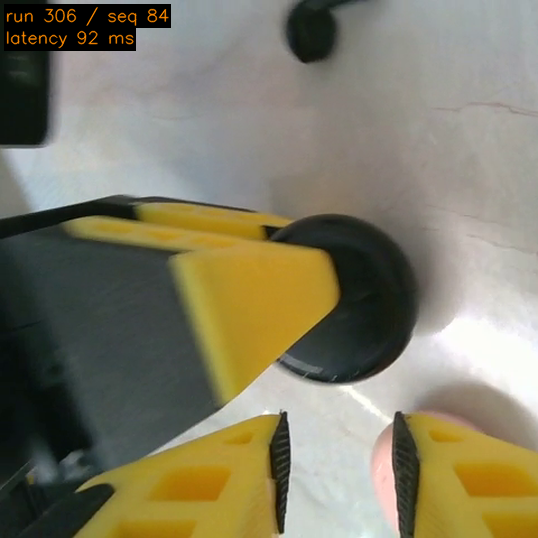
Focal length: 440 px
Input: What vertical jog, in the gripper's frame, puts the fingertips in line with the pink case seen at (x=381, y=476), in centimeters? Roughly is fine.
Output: down by 5 centimeters
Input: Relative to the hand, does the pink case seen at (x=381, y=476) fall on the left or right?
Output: right
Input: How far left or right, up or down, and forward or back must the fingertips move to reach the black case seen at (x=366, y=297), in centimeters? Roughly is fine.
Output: right by 1 centimeter, up by 1 centimeter and forward by 3 centimeters
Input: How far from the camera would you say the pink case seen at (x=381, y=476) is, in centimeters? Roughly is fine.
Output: 14 centimeters
